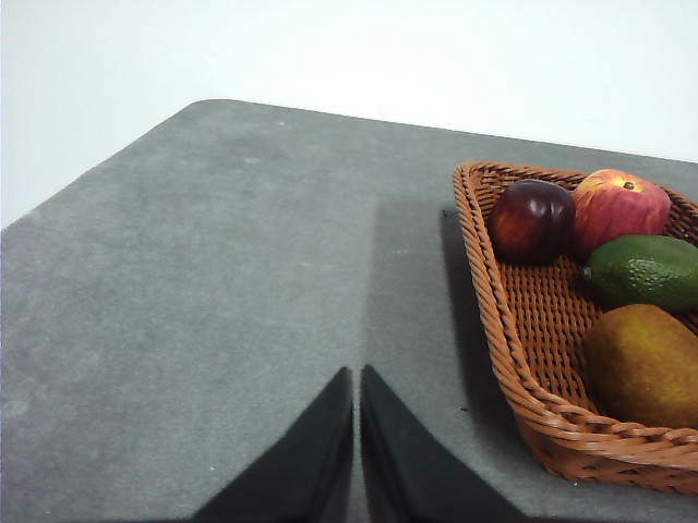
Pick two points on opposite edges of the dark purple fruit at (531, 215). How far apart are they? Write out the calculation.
Real size ≈ 6.3 cm
Edges: (531, 180), (531, 264)
Apparent size = 264 - 180 = 84 px
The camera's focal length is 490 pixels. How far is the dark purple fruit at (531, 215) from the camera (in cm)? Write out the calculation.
Distance from the camera = focal length × real size / apparent size = 490 × 6.3 / 84 = 36.8 cm
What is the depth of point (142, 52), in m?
0.679
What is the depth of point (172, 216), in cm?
41.5
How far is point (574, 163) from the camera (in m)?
0.646
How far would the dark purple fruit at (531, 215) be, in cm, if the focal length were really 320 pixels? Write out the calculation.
Distance from the camera = focal length × real size / apparent size = 320 × 6.3 / 84 = 24.0 cm
